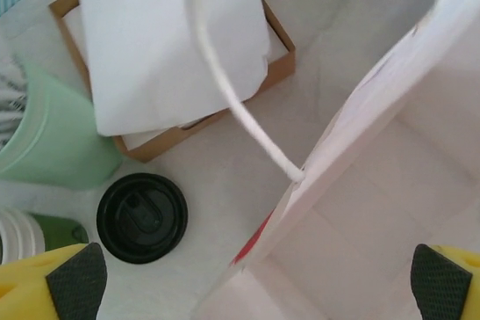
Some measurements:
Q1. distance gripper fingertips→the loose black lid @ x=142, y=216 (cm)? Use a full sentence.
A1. Distance from the claw tips to the loose black lid @ x=142, y=216 is estimated at 29.8cm.

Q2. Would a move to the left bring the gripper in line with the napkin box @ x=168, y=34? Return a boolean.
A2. true

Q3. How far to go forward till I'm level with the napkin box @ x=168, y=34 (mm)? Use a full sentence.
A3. Depth-wise, along the approach, the napkin box @ x=168, y=34 lies in front of the fingers by 323mm.

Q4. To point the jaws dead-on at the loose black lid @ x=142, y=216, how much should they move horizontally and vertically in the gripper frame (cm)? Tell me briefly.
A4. Move 11.9cm to the left and 16.5cm down.

